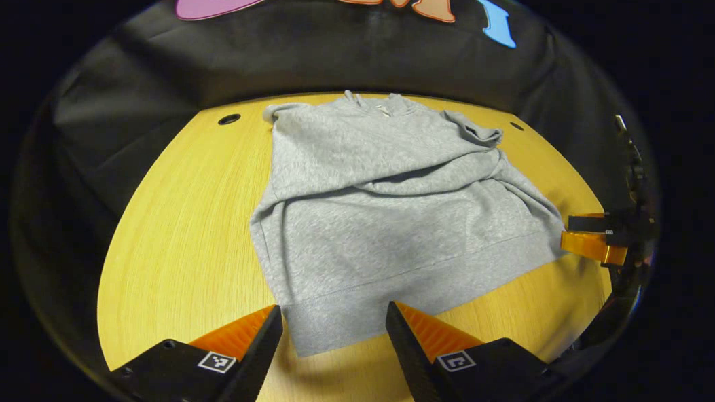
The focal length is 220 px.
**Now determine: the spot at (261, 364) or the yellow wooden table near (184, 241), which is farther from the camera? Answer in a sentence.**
It would be the yellow wooden table near (184, 241).

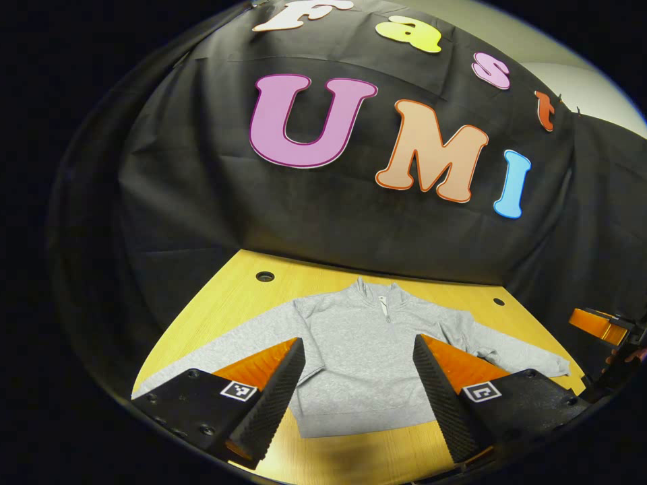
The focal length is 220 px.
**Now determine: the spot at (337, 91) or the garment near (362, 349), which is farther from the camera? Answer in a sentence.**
It would be the spot at (337, 91).

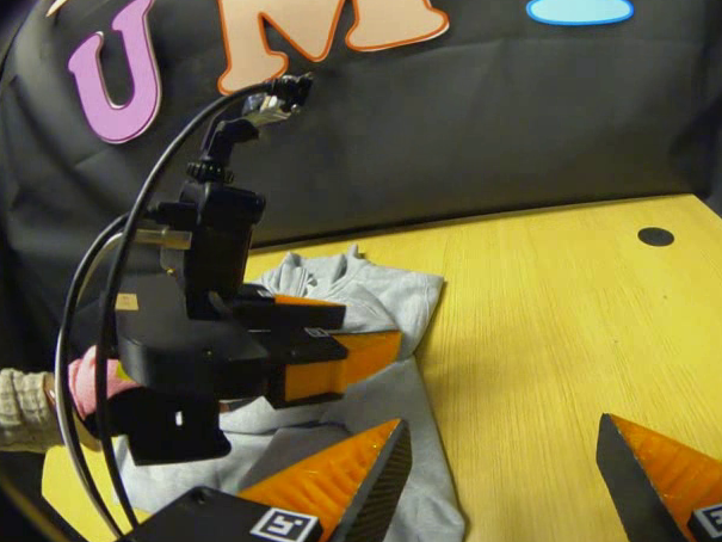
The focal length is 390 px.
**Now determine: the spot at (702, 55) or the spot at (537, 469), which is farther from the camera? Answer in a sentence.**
It would be the spot at (702, 55).

